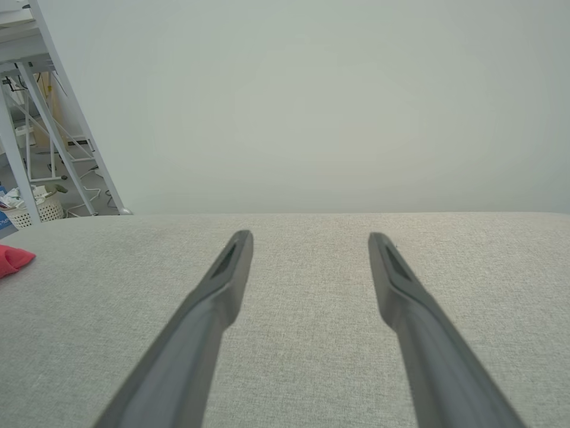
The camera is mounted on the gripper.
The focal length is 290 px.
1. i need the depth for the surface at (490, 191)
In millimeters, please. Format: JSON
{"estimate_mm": 587}
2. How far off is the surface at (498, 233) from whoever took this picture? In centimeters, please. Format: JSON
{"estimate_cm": 37.5}
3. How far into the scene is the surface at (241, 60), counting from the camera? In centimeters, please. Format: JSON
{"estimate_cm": 58.8}
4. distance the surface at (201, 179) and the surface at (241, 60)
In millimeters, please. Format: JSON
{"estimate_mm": 312}
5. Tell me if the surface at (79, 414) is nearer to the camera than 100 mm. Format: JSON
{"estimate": false}
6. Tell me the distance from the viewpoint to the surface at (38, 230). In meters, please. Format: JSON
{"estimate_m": 0.569}
